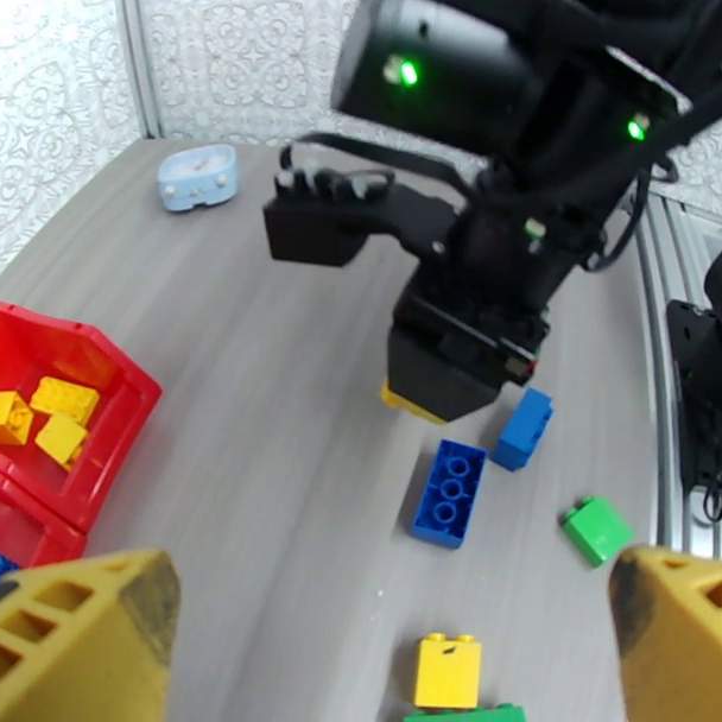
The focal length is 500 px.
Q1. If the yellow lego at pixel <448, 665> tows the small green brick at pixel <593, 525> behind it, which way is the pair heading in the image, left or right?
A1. left

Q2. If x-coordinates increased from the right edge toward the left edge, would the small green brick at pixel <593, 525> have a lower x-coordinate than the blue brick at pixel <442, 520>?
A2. yes

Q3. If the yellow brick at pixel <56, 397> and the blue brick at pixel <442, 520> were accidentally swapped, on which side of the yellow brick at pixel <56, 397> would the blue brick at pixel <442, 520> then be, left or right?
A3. left

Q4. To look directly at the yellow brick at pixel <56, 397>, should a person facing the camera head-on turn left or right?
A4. right

